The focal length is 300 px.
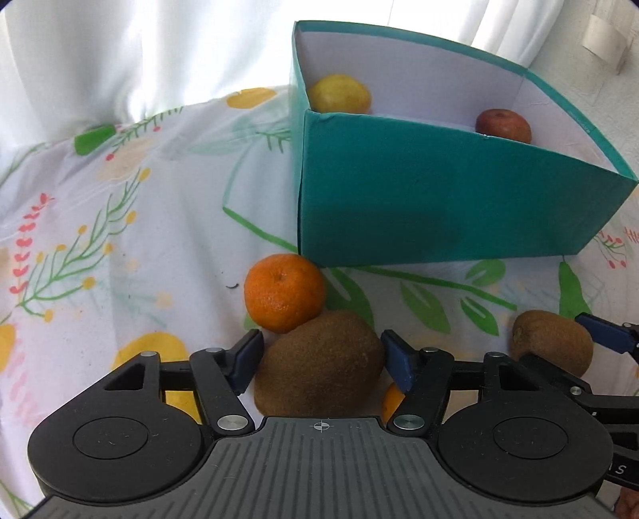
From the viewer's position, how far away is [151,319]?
0.160m

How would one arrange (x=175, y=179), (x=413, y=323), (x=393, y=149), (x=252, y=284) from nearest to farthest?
(x=393, y=149) < (x=252, y=284) < (x=413, y=323) < (x=175, y=179)

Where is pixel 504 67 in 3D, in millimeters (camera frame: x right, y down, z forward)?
(216, -228, 240)

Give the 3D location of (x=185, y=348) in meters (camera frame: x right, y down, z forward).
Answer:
(-0.076, 0.049, 0.153)

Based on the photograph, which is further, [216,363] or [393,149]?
[393,149]

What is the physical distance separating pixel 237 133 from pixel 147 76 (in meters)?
0.134

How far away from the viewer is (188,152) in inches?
9.72

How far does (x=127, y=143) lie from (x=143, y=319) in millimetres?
217

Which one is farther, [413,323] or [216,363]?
[413,323]

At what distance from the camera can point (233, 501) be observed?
0.038m

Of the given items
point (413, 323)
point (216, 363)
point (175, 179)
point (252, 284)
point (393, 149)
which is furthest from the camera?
point (175, 179)

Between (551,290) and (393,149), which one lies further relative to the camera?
(551,290)

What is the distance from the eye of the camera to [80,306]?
6.25 inches

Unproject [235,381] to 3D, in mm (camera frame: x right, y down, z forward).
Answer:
(-28, 40, 92)

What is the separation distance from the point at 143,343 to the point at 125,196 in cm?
13.7

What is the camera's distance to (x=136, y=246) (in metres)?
0.187

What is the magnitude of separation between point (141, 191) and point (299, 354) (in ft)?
0.650

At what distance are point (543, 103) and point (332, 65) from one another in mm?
246

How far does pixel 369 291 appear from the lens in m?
0.184

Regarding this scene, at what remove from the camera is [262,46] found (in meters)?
0.283

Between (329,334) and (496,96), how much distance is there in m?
0.350

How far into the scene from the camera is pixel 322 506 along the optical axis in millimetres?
38

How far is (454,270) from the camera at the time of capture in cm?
19.6
